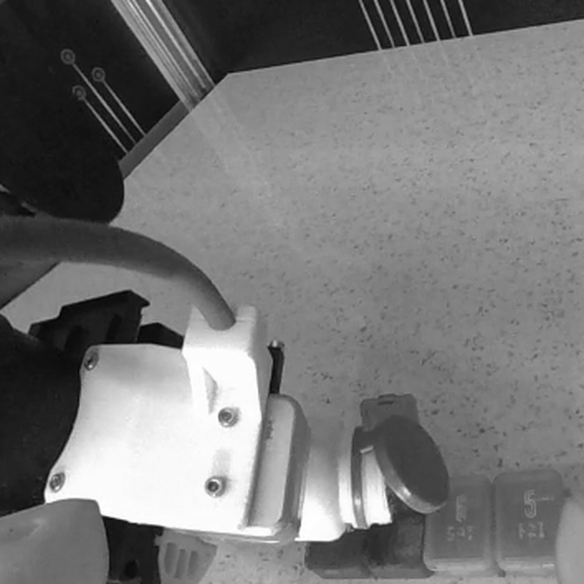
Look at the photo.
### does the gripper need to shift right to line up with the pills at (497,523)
Yes.

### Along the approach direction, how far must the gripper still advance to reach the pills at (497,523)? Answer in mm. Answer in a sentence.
Along the tool axis, the pills at (497,523) sits beyond the tool tip by 125 mm.

